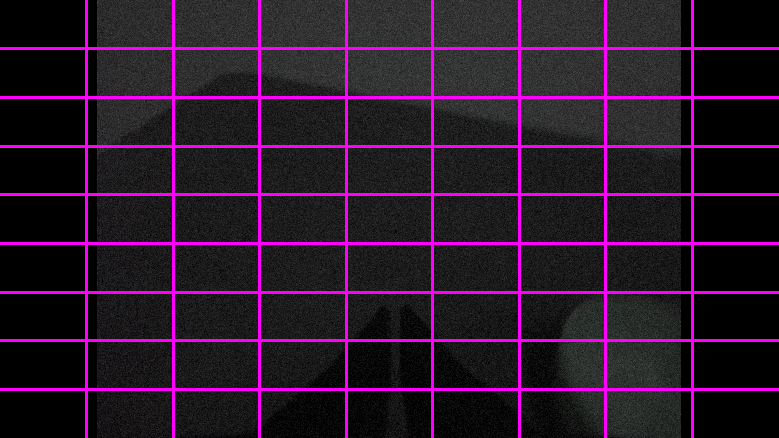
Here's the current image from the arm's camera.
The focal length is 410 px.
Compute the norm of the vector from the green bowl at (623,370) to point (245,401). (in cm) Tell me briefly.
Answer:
Somewhere around 25.3 centimetres.
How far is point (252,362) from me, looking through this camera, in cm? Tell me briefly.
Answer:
Looks like 25.6 centimetres.
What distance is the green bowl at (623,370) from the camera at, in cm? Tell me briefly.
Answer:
29.4 centimetres or so.
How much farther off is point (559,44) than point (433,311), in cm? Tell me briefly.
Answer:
About 33.9 centimetres.
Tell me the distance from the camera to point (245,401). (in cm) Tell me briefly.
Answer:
Close to 23.5 centimetres.
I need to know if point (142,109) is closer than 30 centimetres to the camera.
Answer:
No
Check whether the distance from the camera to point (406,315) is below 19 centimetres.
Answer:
Yes
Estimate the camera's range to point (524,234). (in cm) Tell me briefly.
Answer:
Somewhere near 44.2 centimetres.
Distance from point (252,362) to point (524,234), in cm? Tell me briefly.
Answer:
Around 30.1 centimetres, point to point.
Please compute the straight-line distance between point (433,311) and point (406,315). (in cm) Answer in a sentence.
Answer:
My estimate is 21.3 centimetres.
